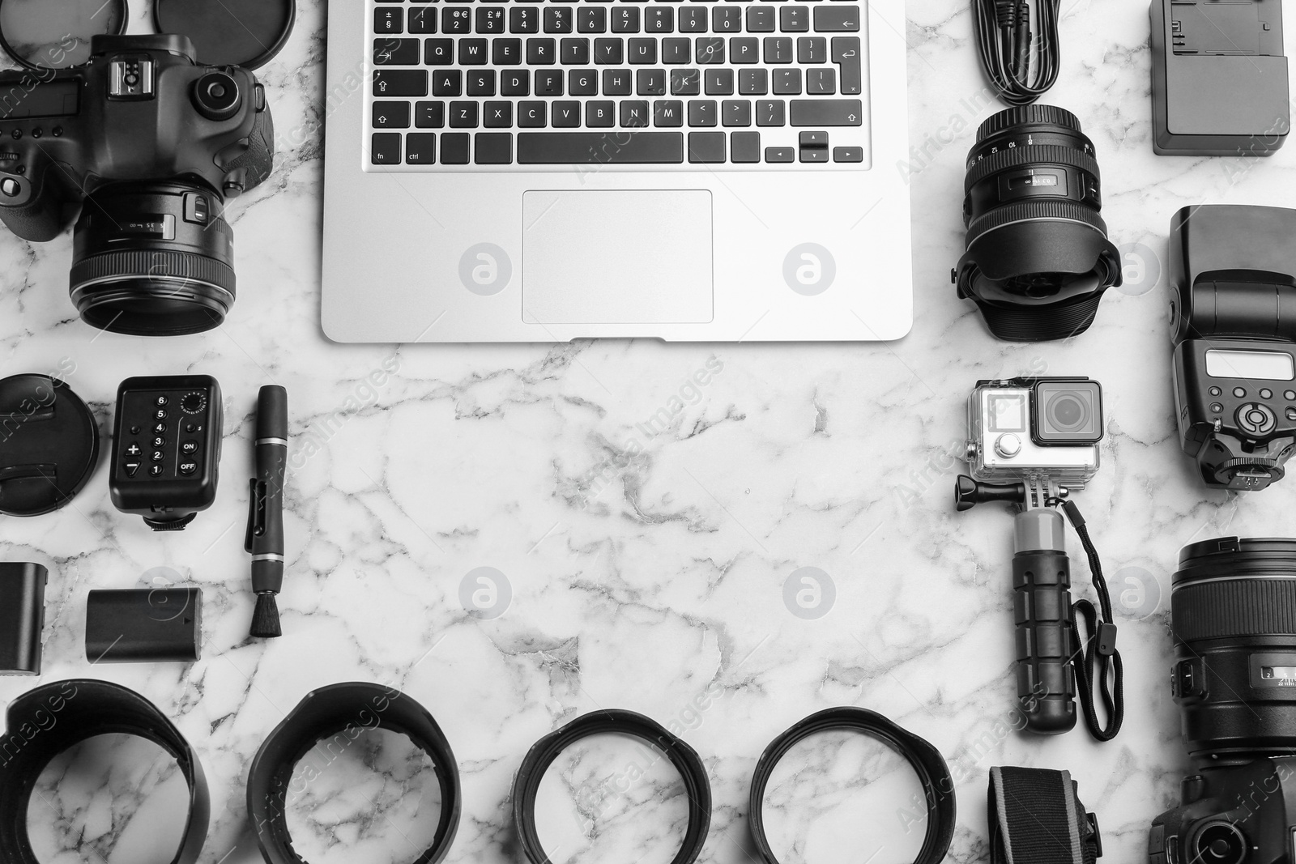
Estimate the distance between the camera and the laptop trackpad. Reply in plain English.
The camera's distance to the laptop trackpad comes out to 774 millimetres.
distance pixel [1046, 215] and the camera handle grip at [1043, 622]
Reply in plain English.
The 3D distance between pixel [1046, 215] and the camera handle grip at [1043, 622] comes to 215 millimetres.
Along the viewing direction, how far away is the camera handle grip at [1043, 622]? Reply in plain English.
In camera coordinates, the camera handle grip at [1043, 622] has a depth of 732 millimetres.
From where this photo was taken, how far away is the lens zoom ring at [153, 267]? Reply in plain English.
The distance between the lens and the lens zoom ring at [153, 267] is 722 millimetres.
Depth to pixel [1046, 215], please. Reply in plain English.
Looking through the camera, pixel [1046, 215] is about 732 millimetres away.
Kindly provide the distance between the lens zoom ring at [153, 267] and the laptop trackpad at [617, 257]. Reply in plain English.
Going straight from the lens zoom ring at [153, 267] to the laptop trackpad at [617, 257] covers 247 millimetres.
